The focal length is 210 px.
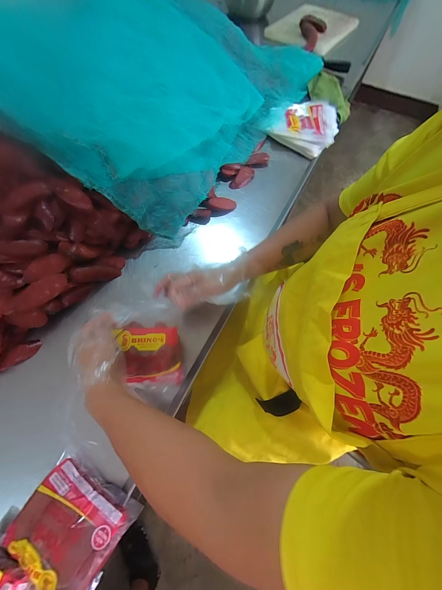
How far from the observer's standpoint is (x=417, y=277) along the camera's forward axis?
16.7cm

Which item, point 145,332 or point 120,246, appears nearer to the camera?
point 145,332

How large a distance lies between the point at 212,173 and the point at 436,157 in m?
0.463

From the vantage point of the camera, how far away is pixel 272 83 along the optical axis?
2.483ft

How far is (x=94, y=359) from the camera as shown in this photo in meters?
0.299

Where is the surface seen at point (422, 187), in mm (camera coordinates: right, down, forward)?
(178, -95, 188)

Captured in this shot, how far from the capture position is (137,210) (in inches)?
17.39

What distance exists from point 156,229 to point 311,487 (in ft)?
1.584

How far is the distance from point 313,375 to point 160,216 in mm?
434

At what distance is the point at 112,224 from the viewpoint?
17.00 inches

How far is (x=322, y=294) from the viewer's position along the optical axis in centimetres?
23.0

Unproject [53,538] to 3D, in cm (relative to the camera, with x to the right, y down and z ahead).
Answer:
(-20.8, 30.2, 26.4)

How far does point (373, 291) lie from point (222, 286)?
209mm

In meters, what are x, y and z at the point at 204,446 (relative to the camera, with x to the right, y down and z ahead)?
(-0.018, 0.167, 0.236)

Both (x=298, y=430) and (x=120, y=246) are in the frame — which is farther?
(x=120, y=246)

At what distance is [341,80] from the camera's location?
0.883 meters

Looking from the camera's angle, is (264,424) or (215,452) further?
(264,424)

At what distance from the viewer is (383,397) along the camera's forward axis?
0.528ft

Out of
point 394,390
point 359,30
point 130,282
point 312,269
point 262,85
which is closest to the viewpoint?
point 394,390

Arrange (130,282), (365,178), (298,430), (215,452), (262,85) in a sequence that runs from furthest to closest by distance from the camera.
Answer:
1. (262,85)
2. (130,282)
3. (298,430)
4. (365,178)
5. (215,452)

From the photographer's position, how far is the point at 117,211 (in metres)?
0.432

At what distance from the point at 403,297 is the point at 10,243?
53.8 centimetres

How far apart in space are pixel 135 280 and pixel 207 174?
330mm
